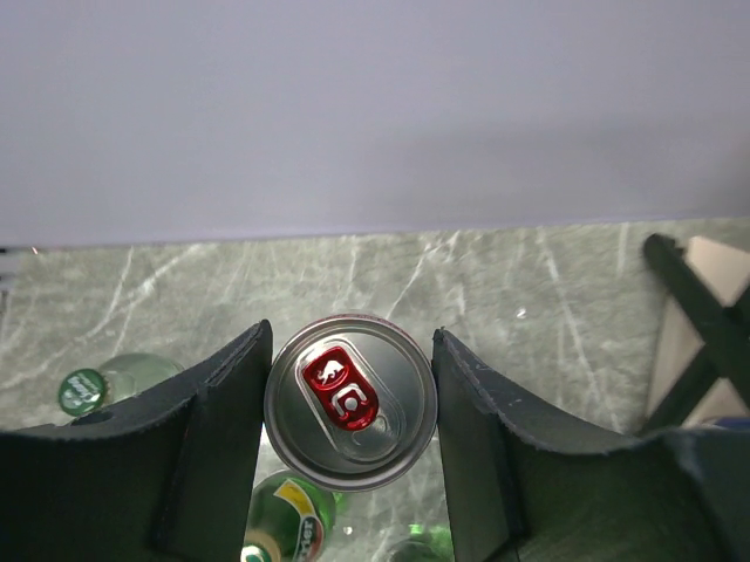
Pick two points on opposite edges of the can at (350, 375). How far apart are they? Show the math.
Physical size ~ 5.1 cm
Edges: (350, 314), (350, 491)
Size in pixels = 491 - 314 = 177 px
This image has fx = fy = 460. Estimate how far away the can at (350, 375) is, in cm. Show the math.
Distance = focal length * physical size / size in pixels = 460 * 5.1 / 177 = 13.3 cm
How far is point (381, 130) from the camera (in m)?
0.32
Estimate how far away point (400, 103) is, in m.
0.29
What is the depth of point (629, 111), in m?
0.31
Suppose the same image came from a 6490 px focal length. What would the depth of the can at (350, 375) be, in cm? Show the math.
Distance = focal length * physical size / size in pixels = 6490 * 5.1 / 177 = 187.0 cm
